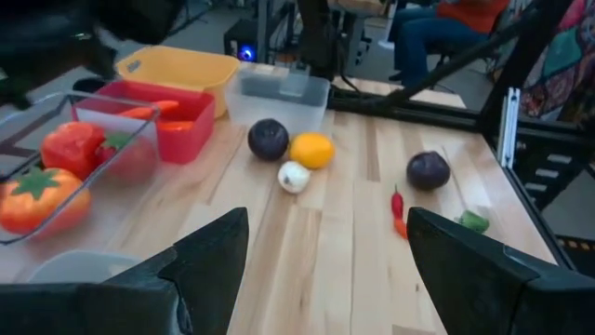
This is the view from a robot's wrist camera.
### I need the width of the garlic. Use a full sentence.
The true width of the garlic is 0.043 m.

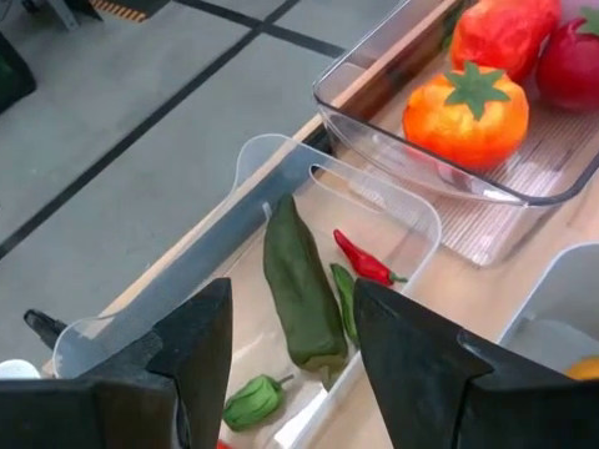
### I need the width of the dark green vegetable located at <300, 287>. Use a full sentence.
The true width of the dark green vegetable located at <300, 287> is 0.037 m.

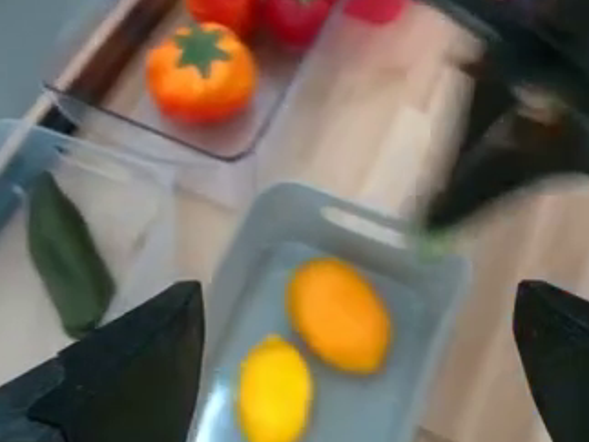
### I need the width of the orange pepper located at <199, 66>. Use a full sentence.
The true width of the orange pepper located at <199, 66> is 0.080 m.

